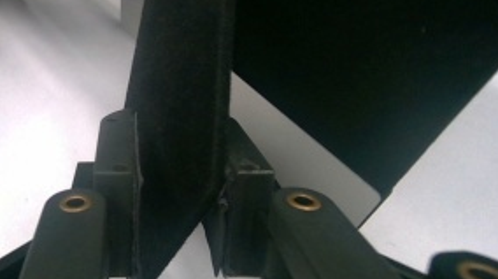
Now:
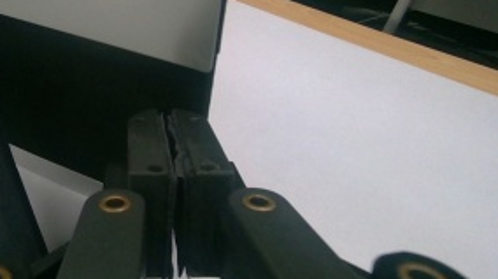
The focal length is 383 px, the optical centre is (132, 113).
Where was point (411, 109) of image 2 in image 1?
out of view
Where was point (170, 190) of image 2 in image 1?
on the gripper
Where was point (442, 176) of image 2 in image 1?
out of view
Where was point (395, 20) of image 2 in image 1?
out of view
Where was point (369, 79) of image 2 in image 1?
out of view
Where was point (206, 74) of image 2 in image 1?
on the gripper
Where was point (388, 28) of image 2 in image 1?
out of view
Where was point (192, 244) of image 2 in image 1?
on the gripper
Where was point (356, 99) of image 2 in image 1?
out of view
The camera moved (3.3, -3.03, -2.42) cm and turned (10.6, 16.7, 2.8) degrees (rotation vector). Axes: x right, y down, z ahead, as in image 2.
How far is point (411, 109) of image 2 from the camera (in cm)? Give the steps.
Match in image 1: out of view, so can't triangulate
Depth by eye ≈ 29.0 cm
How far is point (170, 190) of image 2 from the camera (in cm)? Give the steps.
Match in image 1: it moves with the camera, so can't triangulate
Depth by eye ≈ 7.6 cm
